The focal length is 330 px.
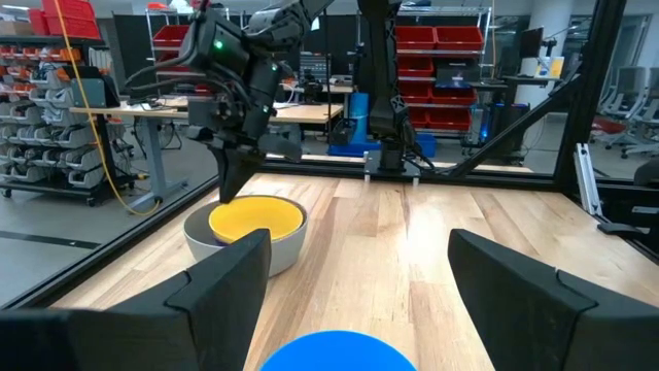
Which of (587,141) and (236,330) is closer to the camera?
(236,330)

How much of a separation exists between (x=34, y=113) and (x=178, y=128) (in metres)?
1.618

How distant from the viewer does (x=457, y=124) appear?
3.745m

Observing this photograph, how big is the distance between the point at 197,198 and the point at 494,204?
0.571 m

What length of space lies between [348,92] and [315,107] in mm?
1095

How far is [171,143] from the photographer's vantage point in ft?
13.303

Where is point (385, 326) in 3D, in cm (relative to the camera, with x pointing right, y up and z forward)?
(5.4, -14.0, 33.8)

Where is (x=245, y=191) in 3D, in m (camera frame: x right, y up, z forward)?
(-0.178, -0.006, 0.684)

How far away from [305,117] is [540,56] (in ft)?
9.470

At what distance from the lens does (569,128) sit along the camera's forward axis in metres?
0.645

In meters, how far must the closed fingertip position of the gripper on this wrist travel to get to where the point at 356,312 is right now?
0.272

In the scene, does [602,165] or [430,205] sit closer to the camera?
[430,205]

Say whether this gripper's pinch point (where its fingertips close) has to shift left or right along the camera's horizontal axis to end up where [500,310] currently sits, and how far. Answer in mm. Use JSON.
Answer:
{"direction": "right", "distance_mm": 31}

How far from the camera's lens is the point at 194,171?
3349 millimetres

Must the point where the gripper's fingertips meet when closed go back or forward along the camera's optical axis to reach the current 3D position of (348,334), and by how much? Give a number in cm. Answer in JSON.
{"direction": "forward", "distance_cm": 15.5}

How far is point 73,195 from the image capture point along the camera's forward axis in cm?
260.3

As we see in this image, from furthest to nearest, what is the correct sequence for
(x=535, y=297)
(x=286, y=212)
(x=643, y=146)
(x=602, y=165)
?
(x=643, y=146) > (x=602, y=165) > (x=286, y=212) > (x=535, y=297)

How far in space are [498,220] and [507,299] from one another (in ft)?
1.825

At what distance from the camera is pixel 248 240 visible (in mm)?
95

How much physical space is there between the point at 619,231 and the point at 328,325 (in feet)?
1.658

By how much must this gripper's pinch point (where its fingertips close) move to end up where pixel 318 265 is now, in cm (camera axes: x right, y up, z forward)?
(-2.8, -8.2, 32.8)

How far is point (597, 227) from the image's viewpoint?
55.0 cm

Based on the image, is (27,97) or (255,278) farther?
(27,97)

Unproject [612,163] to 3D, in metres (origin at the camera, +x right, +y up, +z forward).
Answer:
(3.017, 0.271, 3.556)

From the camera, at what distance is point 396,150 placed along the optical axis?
74.5 cm

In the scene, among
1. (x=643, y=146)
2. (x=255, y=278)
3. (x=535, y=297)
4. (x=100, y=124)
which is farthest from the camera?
(x=643, y=146)

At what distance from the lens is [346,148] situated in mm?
2357
